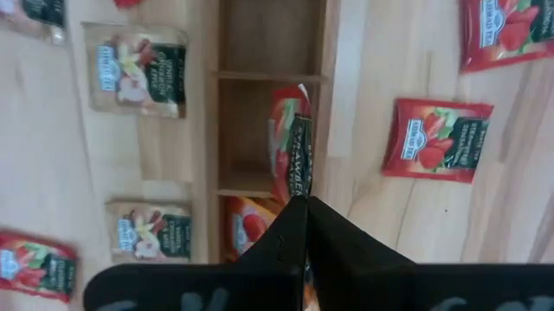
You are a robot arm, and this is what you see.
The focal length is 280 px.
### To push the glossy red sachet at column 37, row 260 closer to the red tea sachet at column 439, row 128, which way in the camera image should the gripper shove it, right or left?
Right

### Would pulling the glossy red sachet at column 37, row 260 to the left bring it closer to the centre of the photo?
No

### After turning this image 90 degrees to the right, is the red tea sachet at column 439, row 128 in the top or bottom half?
Bottom

